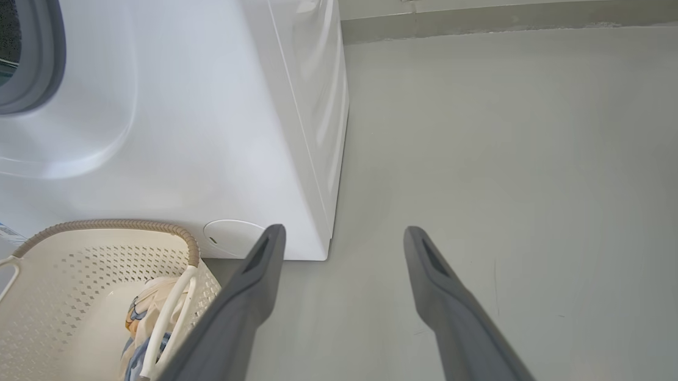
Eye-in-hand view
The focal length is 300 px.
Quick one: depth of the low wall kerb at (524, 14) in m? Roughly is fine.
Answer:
about 0.73 meters
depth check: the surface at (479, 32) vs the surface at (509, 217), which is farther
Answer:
the surface at (479, 32)
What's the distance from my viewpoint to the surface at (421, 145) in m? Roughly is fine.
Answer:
about 0.56 meters
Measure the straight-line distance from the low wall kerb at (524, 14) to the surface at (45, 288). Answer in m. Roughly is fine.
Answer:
about 1.11 meters
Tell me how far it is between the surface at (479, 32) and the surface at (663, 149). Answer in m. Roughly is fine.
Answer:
about 0.50 meters
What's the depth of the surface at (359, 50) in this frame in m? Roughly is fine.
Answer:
about 0.84 meters
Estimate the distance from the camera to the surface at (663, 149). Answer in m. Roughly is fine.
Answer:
about 0.48 meters
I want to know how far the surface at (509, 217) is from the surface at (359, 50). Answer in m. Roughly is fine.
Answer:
about 0.63 meters
